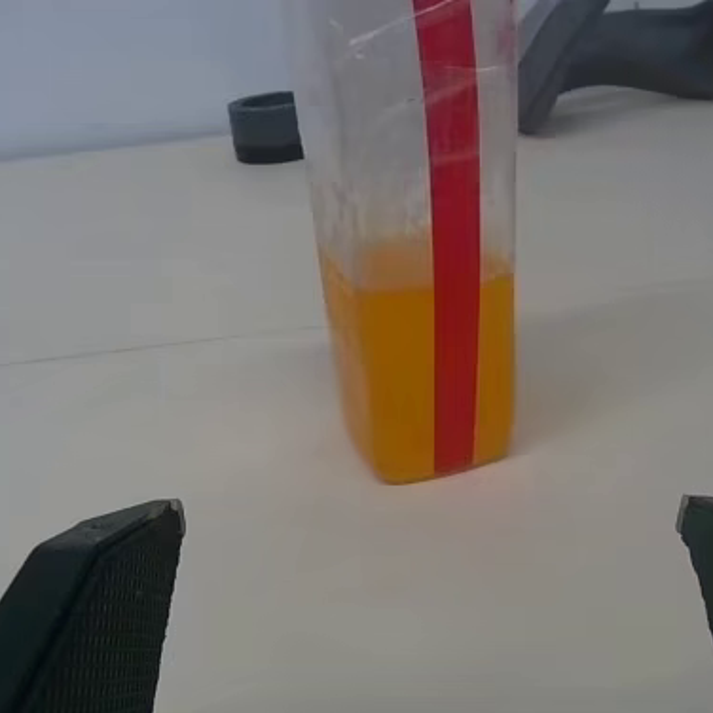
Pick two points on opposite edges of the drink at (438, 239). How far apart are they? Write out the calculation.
True size ~ 4.9 cm
Opposite edges: (315, 243), (514, 238)
Size in pixels = sqrt((514 - 315)**2 + (243 - 238)**2) = 199 px
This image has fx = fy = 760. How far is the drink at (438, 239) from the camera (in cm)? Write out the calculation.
Distance = focal length * true size / size in pixels = 760 * 4.9 / 199 = 18.7 cm
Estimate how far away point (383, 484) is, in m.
0.23
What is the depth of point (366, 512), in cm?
21.8
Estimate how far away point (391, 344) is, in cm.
18.8
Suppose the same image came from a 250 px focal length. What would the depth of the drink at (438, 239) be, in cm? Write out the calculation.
Distance = focal length * true size / size in pixels = 250 * 4.9 / 199 = 6.2 cm
